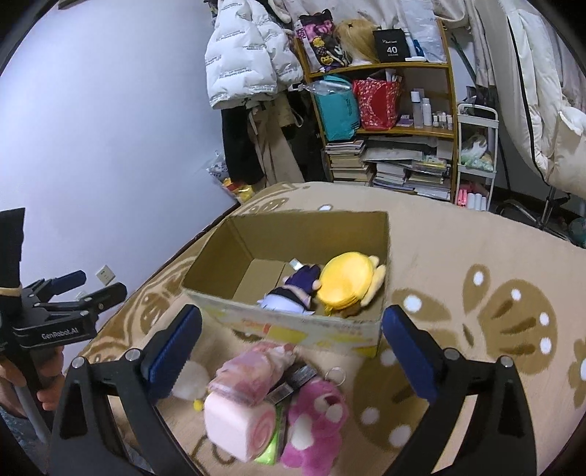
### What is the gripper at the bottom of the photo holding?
Nothing clearly; its jaws are open

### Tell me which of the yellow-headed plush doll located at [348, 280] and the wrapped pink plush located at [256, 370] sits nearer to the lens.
The wrapped pink plush.

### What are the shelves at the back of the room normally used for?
Storing and organising belongings

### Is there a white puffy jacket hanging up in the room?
Yes, a white puffy jacket is hanging near the shelves.

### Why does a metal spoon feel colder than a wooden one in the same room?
Metal conducts heat away from your hand faster than wood does.

